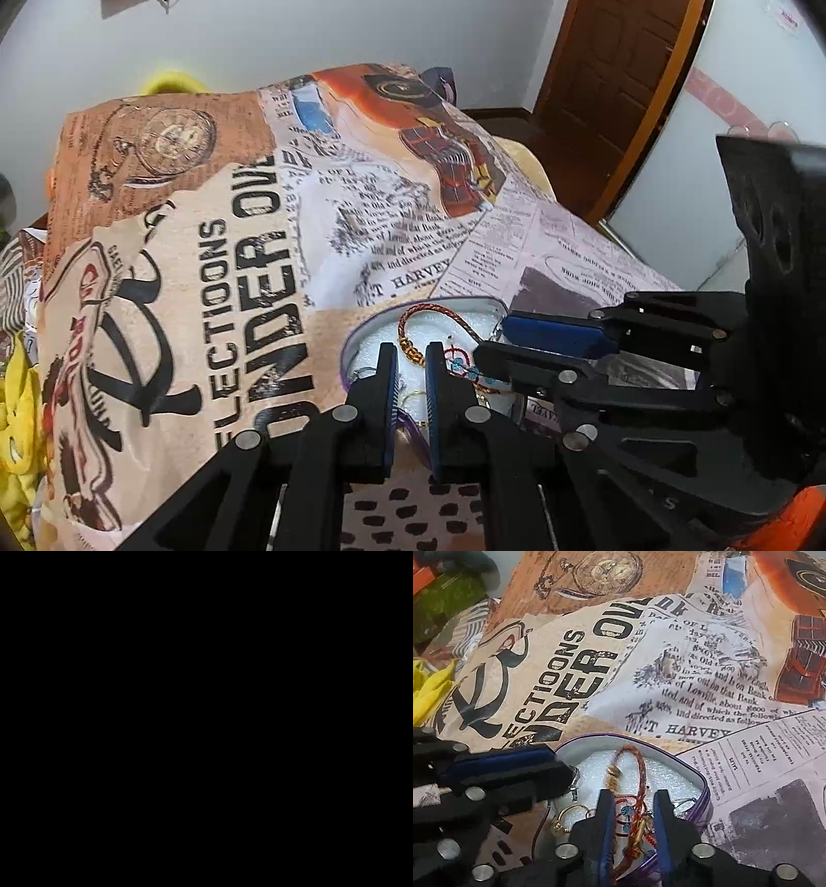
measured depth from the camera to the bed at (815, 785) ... 13.6 centimeters
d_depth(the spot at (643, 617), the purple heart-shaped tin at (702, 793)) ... 14.7 centimeters
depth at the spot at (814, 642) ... 25.4 centimeters
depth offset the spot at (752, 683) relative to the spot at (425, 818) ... 15.1 centimeters
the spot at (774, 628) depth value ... 30.5 centimeters
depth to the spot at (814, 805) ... 12.9 centimeters
